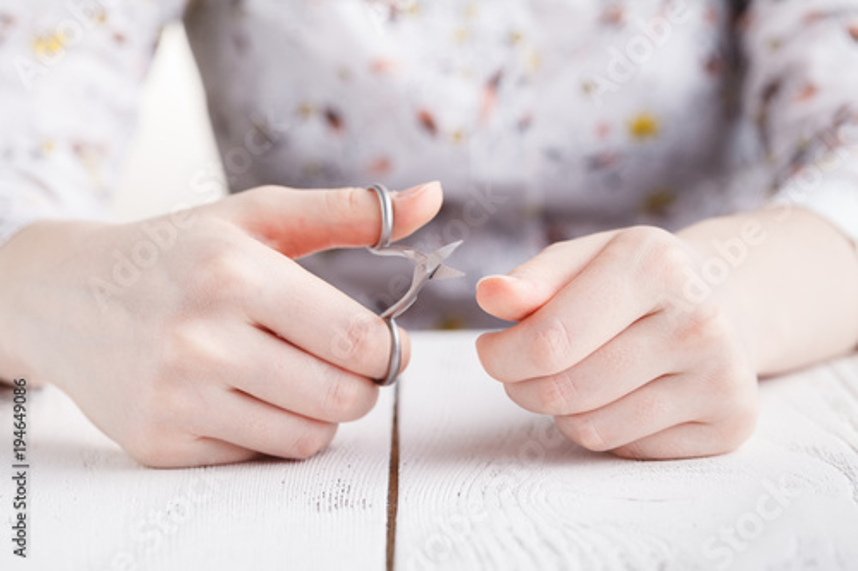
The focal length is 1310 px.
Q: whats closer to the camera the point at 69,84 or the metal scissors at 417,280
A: metal scissors at 417,280
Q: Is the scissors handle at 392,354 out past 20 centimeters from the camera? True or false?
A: True
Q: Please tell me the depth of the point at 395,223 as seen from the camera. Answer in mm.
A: 432
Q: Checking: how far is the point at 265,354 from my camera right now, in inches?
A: 16.5
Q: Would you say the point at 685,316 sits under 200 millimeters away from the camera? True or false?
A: False
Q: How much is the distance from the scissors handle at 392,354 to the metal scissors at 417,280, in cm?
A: 2.6
